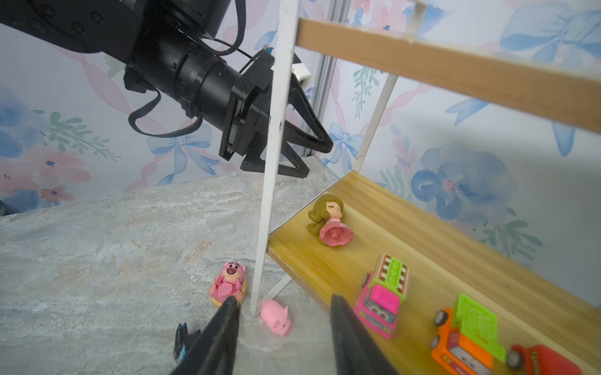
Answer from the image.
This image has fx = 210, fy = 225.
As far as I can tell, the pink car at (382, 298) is 156 mm from the camera.
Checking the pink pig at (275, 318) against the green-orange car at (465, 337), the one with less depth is the green-orange car.
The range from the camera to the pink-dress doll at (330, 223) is 201 mm.
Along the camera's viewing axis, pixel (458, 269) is 222 mm out.
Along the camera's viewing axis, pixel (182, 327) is 260 mm out.
